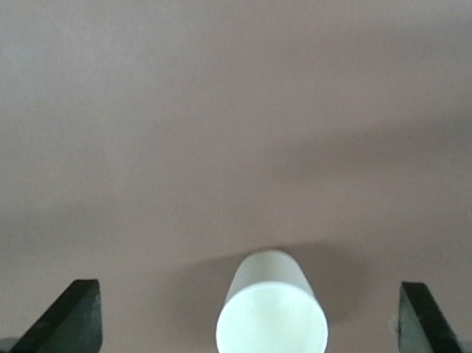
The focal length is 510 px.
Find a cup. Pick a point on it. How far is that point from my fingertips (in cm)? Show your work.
Where the fingertips would meet: pixel (249, 308), depth ~ 16.4 cm
Cup: pixel (272, 332), depth ~ 34.5 cm
Forward = object depth - fingertip depth = 34.5 - 16.4 = 18.1 cm
Right of the fingertips ~ 0.4 cm
Down from the fingertips ~ 8.5 cm
Distance = sqrt(forward**2 + right**2 + down**2) = sqrt(18.1**2 + 0.4**2 + 8.5**2) = 20.0 cm
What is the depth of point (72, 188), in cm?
40.9
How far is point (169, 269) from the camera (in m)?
0.423
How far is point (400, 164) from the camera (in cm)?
41.9
